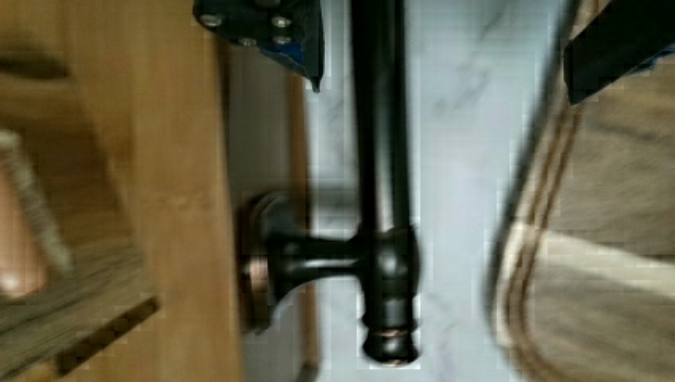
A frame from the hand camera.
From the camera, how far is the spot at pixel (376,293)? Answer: About 18.9cm.
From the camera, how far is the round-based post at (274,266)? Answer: About 18.2cm.
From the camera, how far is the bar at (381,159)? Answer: About 18.5cm.
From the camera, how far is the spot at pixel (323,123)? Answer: About 27.0cm.
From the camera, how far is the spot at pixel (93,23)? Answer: About 14.7cm.
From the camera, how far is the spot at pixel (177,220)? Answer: About 15.1cm.
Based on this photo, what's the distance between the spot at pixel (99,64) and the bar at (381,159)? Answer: It comes to 9.8cm.
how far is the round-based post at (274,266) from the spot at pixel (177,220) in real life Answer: About 4.4cm apart.
